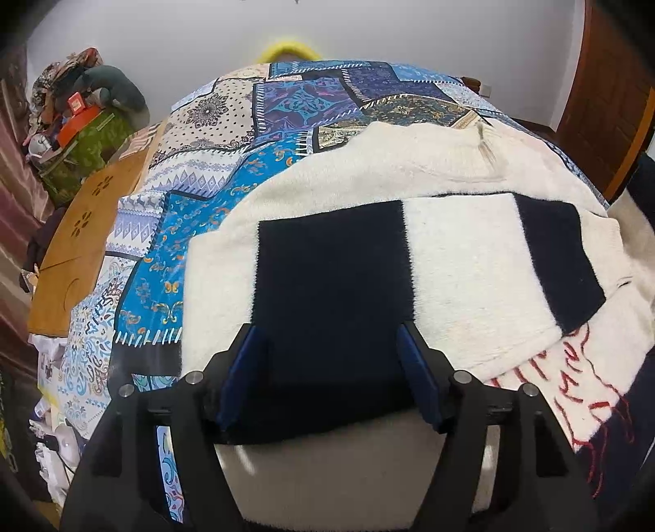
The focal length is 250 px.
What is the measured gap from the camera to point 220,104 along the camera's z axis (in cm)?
42.7

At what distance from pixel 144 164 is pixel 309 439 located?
598 millimetres

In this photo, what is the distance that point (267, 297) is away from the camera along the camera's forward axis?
0.493ft

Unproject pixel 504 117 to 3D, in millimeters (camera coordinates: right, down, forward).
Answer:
(365, -303, 359)

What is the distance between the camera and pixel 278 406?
0.350 feet

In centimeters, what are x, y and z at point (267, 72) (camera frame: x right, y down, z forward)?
(-15.5, -48.9, 49.3)

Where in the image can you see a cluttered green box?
[82,139]

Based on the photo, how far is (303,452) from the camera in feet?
0.301

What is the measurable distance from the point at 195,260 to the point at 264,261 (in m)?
0.061

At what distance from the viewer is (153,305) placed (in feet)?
0.619

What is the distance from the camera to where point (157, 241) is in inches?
11.82

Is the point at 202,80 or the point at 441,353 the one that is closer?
the point at 441,353

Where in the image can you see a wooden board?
[78,246]

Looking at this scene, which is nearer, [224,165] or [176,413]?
[176,413]

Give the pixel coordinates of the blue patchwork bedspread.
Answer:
(229, 172)

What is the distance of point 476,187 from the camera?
0.170 m

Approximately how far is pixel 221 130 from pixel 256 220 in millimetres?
368

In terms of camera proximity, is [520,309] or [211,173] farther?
[211,173]

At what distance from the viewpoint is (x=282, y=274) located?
15.5 centimetres

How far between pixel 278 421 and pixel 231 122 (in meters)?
0.509
